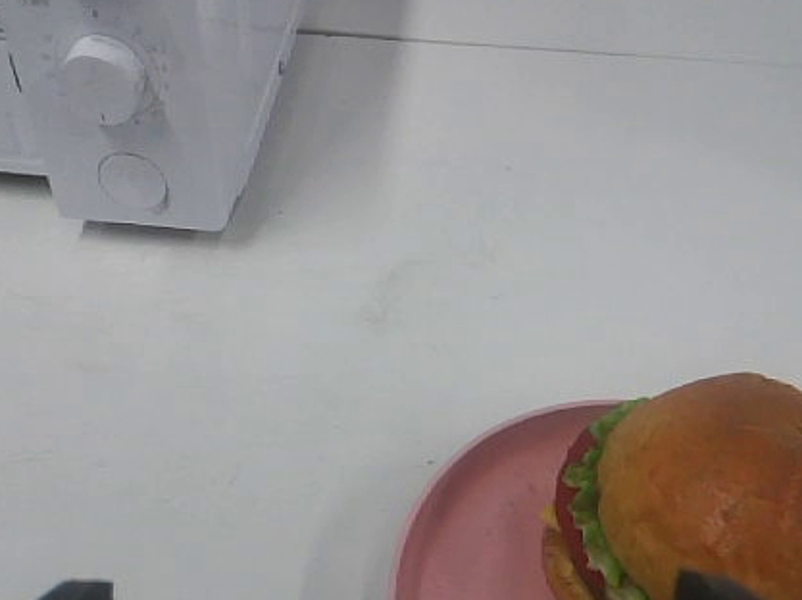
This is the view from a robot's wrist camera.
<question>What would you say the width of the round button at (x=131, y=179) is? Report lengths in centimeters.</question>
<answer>3.5 cm.</answer>
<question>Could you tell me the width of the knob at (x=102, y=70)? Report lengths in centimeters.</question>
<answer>3.7 cm.</answer>
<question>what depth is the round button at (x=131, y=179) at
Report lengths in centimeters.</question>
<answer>49.9 cm.</answer>
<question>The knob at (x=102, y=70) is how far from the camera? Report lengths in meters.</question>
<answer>0.435 m.</answer>
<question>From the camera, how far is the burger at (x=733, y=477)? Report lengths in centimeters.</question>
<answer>30.6 cm.</answer>
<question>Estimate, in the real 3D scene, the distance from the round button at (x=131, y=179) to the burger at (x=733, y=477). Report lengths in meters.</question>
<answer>0.340 m.</answer>
